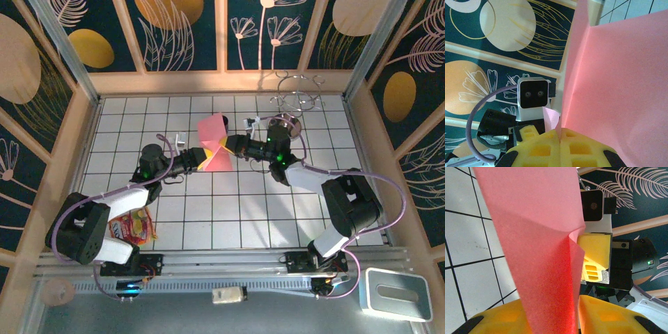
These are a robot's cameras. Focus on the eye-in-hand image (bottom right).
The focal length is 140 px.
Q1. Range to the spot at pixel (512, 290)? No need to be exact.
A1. About 0.37 m from the camera.

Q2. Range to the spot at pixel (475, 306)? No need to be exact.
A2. About 0.25 m from the camera.

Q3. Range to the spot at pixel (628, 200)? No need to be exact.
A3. About 0.66 m from the camera.

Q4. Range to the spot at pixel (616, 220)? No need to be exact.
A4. About 0.69 m from the camera.

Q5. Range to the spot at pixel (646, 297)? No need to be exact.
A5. About 0.31 m from the camera.

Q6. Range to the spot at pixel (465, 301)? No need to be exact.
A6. About 0.24 m from the camera.

